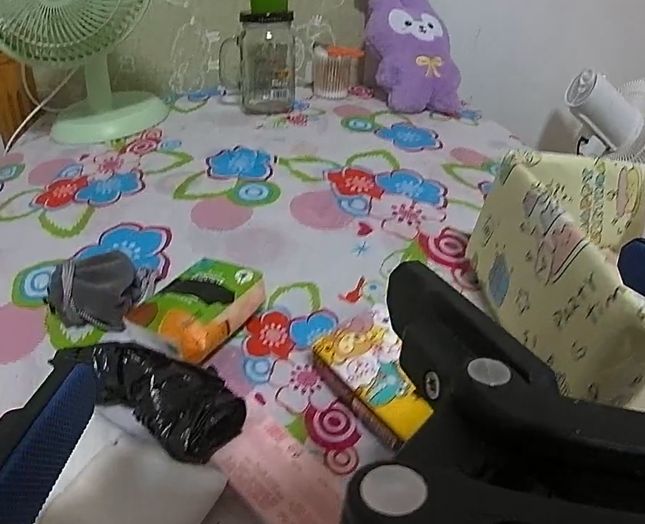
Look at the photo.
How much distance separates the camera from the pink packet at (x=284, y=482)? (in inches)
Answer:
7.1 in.
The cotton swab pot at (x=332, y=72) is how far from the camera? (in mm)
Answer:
616 mm.
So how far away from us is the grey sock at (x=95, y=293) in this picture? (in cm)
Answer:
23.5 cm.
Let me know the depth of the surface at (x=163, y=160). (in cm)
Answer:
44.9 cm.
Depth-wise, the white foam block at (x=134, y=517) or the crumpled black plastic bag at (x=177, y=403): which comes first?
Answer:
The white foam block.
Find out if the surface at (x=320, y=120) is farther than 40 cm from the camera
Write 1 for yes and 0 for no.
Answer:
1
